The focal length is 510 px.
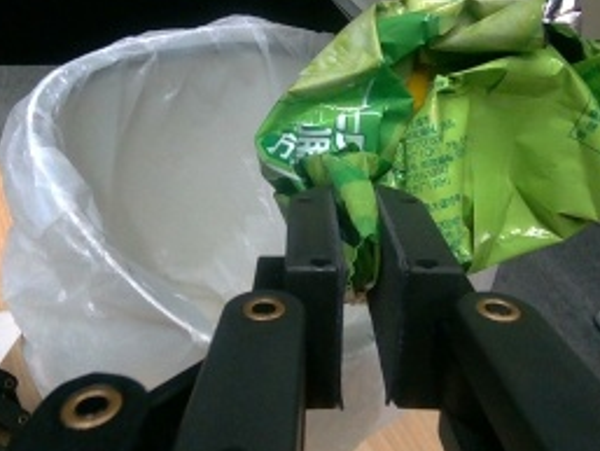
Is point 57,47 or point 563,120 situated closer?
point 563,120

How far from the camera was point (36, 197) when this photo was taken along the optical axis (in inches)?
6.77

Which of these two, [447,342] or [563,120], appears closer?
[447,342]

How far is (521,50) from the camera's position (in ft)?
0.39

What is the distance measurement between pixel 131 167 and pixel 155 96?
0.05 m

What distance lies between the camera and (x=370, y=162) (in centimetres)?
11.8

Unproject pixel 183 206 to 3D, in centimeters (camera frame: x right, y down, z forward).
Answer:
(-8.0, -1.3, 34.7)

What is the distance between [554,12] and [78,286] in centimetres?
16.2

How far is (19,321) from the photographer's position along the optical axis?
7.89 inches

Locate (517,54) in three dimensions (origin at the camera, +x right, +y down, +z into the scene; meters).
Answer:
(0.052, -0.041, 0.119)

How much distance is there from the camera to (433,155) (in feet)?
0.39

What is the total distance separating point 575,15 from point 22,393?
1.264 feet

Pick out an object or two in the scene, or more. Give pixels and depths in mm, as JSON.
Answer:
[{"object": "crumpled green foil wrapper", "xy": [493, 127], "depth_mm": 122}]

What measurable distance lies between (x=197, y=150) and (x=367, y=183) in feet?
0.77

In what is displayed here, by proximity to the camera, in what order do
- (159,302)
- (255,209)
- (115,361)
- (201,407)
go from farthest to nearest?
(255,209)
(115,361)
(159,302)
(201,407)

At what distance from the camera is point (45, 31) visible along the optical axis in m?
1.27

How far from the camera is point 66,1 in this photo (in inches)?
48.45

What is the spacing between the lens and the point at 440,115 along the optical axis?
0.390 ft
